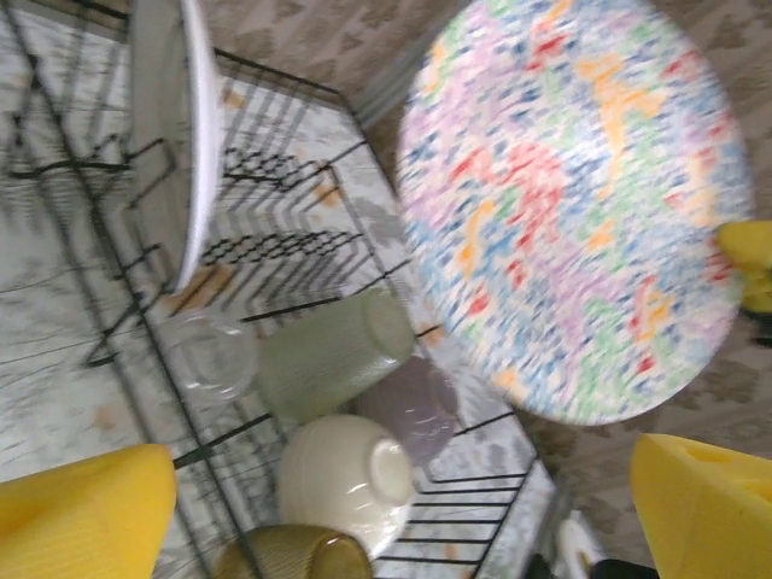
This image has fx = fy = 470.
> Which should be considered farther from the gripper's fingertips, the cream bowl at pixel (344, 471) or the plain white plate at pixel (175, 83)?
The plain white plate.
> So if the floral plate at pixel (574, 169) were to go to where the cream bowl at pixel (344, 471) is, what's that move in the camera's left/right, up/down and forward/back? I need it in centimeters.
Left: 14cm, down: 20cm, forward: 5cm.
